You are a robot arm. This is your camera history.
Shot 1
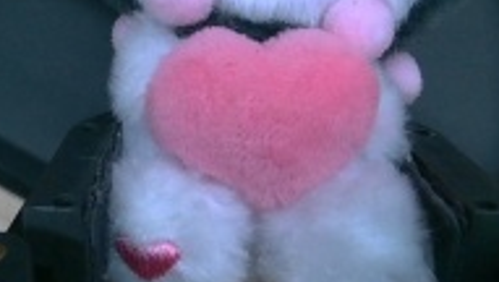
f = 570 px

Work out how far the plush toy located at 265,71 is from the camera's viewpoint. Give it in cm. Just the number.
7.0
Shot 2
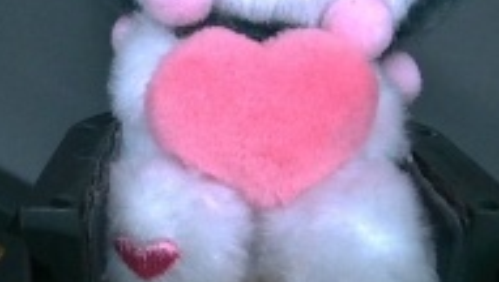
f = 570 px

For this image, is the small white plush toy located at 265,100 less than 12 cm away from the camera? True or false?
true
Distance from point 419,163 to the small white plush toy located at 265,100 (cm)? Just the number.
3.2
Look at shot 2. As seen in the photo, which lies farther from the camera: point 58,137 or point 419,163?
point 58,137
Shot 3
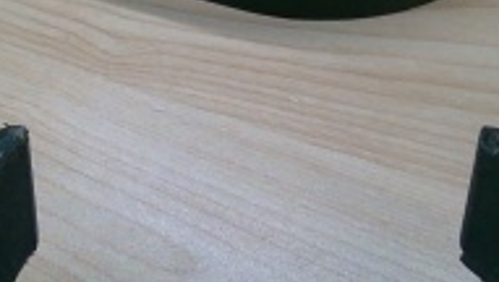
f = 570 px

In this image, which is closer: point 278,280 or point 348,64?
point 278,280
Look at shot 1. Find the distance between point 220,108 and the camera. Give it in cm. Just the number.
6.9
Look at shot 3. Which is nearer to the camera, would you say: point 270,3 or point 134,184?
point 134,184
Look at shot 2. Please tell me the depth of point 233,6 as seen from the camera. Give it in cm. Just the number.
7.4
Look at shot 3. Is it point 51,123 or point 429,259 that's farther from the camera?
point 51,123
